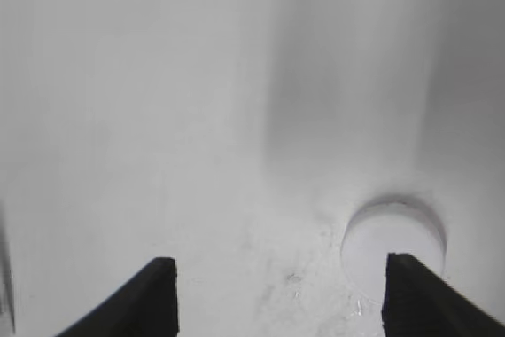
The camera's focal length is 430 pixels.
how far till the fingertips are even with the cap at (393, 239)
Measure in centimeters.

5.2 centimeters

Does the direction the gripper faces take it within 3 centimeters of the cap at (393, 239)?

Nope

